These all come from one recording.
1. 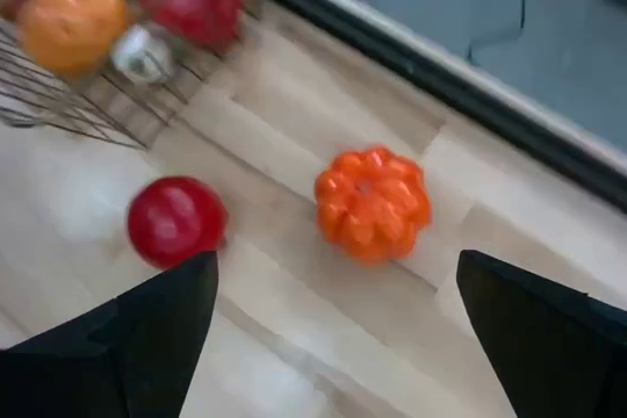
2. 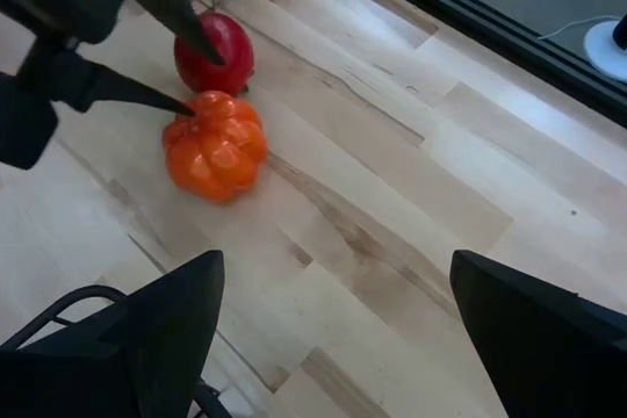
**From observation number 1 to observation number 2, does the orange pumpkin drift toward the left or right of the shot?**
Left.

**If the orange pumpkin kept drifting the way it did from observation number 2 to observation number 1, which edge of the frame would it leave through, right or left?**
Right.

